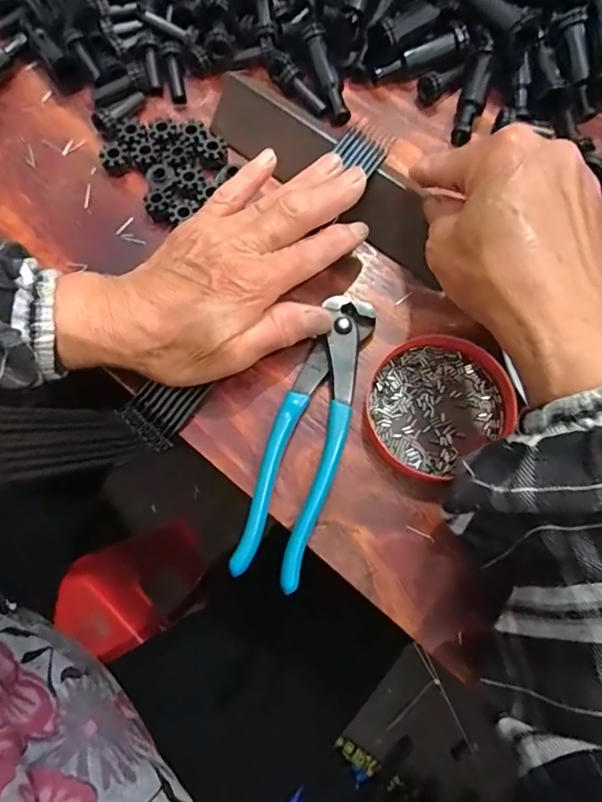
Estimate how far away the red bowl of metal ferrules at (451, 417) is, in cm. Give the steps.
Edge pixels: (376, 447), (495, 358)
Real span parallel to the image plane ≈ 8.4 cm
Apparent span = √((495 − 376)² + (447 − 358)²) = 149 px
Focal length ≈ 500 px
Distance from the camera = focal length × real span / apparent span = 500 × 8.4 / 149 = 28.2 cm
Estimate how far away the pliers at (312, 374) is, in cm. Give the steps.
Edge pixels: (338, 295), (244, 572)
Real span parallel to the image plane ≈ 16.2 cm
Apparent span = √((338 − 244)² + (572 − 295)²) = 293 px
Distance from the camera = focal length × real span / apparent span = 500 × 16.2 / 293 = 27.6 cm
